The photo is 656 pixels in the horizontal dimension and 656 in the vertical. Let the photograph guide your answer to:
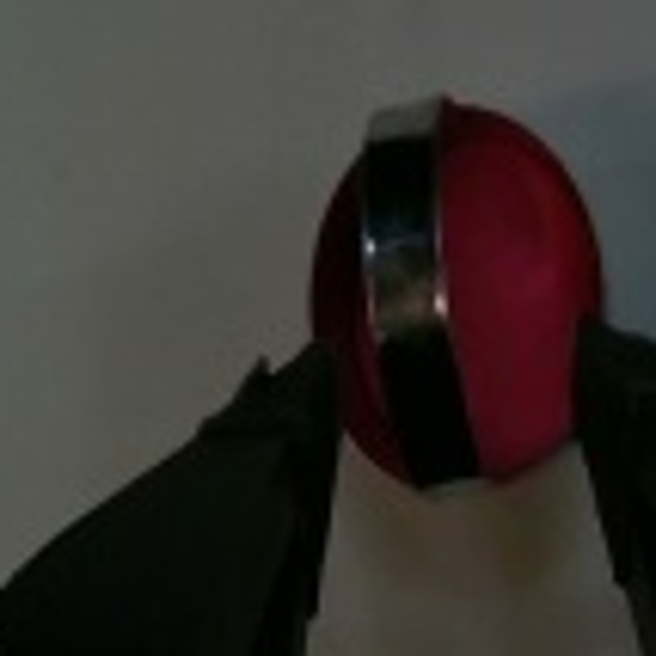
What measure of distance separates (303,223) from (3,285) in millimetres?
77

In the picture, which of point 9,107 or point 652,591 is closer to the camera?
point 652,591

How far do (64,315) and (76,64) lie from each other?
4.6 cm

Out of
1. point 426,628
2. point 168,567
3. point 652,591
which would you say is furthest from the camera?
point 426,628

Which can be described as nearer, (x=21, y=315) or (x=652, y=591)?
(x=652, y=591)

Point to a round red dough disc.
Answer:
(481, 285)

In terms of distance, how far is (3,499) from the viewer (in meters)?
0.238

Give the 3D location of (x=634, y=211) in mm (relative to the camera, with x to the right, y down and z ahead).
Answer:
(64, -18, 196)

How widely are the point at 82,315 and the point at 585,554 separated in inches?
4.85

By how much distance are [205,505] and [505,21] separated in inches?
5.30

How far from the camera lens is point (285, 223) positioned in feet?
0.719

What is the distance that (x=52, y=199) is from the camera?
0.237 meters

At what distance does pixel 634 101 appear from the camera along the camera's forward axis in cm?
19.7

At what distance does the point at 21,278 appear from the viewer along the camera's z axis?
239mm

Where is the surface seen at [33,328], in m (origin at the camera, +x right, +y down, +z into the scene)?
(-0.071, 0.000, 0.237)

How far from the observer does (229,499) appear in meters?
0.099

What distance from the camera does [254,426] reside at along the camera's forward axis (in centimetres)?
11.5

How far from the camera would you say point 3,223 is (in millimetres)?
240
